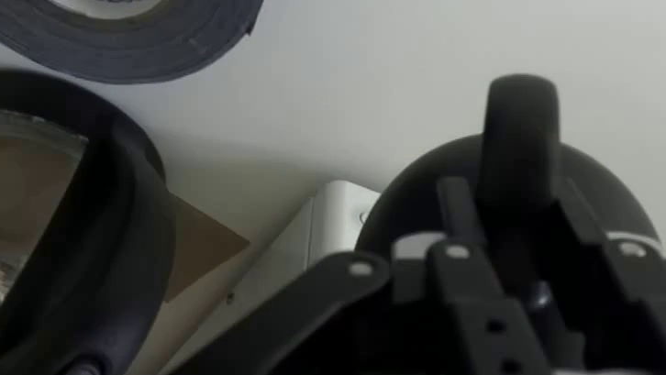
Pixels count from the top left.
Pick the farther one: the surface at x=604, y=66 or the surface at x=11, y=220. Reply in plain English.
Between the surface at x=604, y=66 and the surface at x=11, y=220, the greater distance from the camera belongs to the surface at x=11, y=220.
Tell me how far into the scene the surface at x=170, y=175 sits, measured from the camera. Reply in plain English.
The depth of the surface at x=170, y=175 is 451 mm.
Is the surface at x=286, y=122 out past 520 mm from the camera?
No
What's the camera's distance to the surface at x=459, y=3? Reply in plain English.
The surface at x=459, y=3 sits 339 mm from the camera.
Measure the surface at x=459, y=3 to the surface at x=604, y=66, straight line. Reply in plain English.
The surface at x=459, y=3 and the surface at x=604, y=66 sit about 93 mm from each other.
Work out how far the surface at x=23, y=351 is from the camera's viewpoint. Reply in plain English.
The distance from the camera to the surface at x=23, y=351 is 260 mm.
